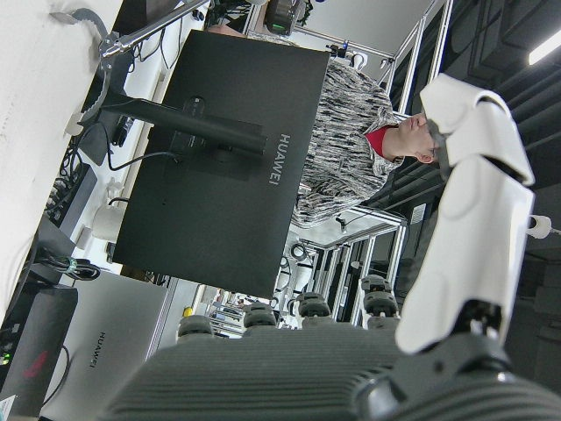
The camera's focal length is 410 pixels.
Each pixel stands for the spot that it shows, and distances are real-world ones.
| the spot at (75, 369)–the spot at (10, 282) distance | 40.4 cm. |
| the spot at (449, 298)–the spot at (229, 230) distance | 68.8 cm. |
| the spot at (259, 361)–the spot at (241, 133) distance | 65.8 cm. |
| camera depth of the spot at (241, 133) | 73.5 cm. |
| the spot at (75, 369) depth | 83.5 cm. |
| the spot at (229, 230) depth (from camera) | 76.9 cm. |
| distance from camera to the spot at (449, 298) | 9.5 cm. |
